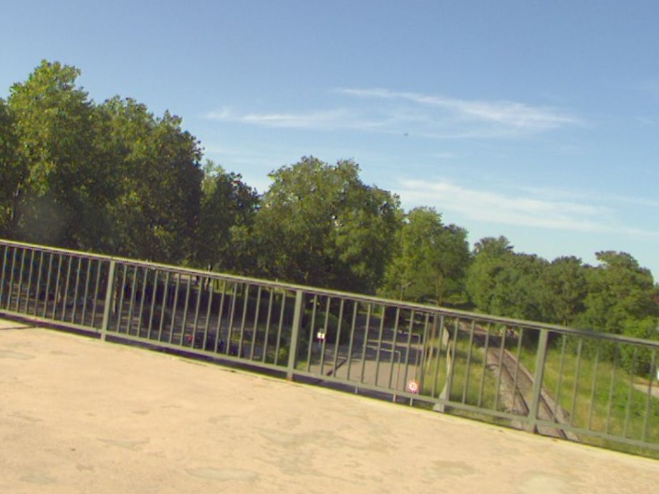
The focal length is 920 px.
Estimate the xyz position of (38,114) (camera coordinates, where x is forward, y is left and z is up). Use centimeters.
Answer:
(4990, 1642, 726)

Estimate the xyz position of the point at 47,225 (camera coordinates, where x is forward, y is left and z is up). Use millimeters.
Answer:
(49350, 15715, 1158)

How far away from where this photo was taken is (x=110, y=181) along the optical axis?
183 ft

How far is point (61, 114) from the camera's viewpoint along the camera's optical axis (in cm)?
4934

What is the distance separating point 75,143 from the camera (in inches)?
2057

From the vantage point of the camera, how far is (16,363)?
820cm

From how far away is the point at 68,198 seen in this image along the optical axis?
52564mm

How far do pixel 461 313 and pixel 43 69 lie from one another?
4688 cm

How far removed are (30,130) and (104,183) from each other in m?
6.19

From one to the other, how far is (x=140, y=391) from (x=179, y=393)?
0.35 meters

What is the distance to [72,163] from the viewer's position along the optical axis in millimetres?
52089

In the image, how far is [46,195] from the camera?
49.3m

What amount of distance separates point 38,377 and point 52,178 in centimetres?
4482

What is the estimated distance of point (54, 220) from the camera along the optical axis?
50.7 meters

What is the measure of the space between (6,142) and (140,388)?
46.0 m

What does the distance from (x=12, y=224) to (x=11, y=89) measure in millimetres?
7913

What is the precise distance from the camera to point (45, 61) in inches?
2064

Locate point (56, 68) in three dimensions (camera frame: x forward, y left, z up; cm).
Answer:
(5253, 1623, 1021)
